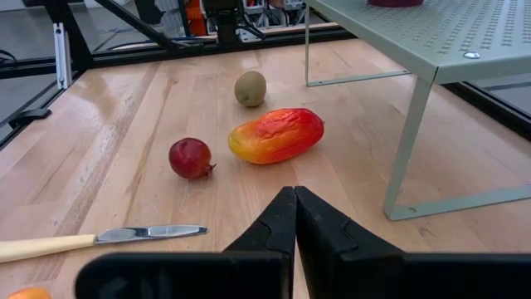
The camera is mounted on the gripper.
Since the knife near (91, 241) won't move, the dark red ball near (191, 158) must go to the left in the image to meet it.
For the dark red ball near (191, 158) versus the knife near (91, 241) in the camera frame, the vertical direction is up.
